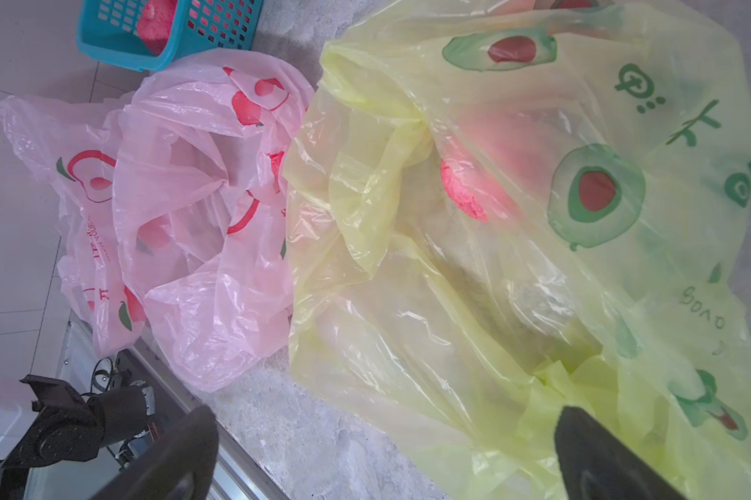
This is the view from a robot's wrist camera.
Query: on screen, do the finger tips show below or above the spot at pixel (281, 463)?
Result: above
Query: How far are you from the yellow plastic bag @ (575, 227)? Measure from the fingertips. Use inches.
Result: approximately 4.2 inches
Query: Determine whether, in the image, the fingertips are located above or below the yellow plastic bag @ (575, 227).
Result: below
